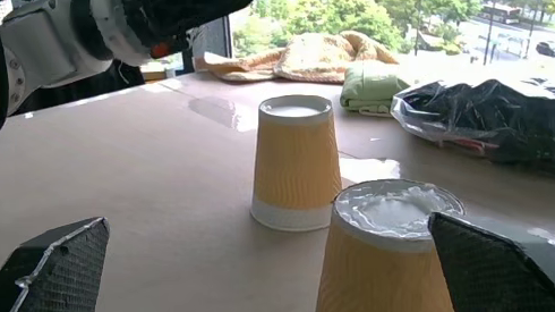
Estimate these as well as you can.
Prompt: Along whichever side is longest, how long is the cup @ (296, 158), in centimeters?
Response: 10.0 cm.

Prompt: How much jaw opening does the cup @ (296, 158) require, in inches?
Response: 2.4 in.

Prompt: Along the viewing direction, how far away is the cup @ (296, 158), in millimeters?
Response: 316 mm.

